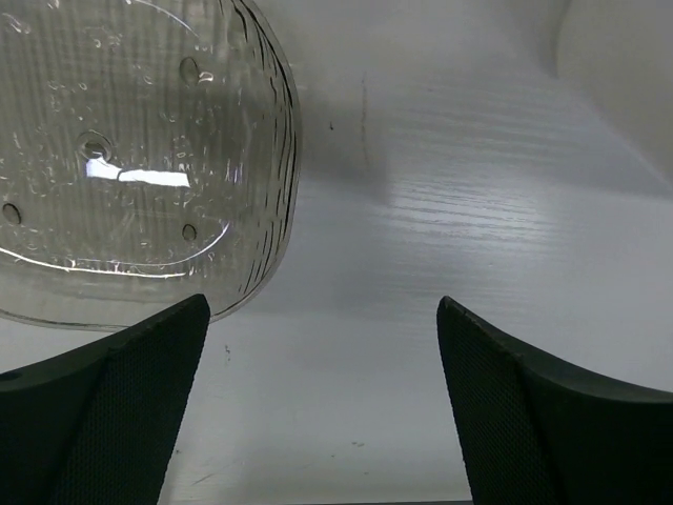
Tell me the distance between the camera and the surface at x=565, y=37.
A. 5 in B. 3 in C. 10 in D. 2 in
-> A. 5 in
Seen from the camera, which is farther off, the surface at x=380, y=253 or the surface at x=367, y=49?
A. the surface at x=380, y=253 B. the surface at x=367, y=49
-> A. the surface at x=380, y=253
Which one is closer to the lens, the surface at x=390, y=257 or the surface at x=627, y=311, in this image?
A. the surface at x=390, y=257 B. the surface at x=627, y=311
-> A. the surface at x=390, y=257
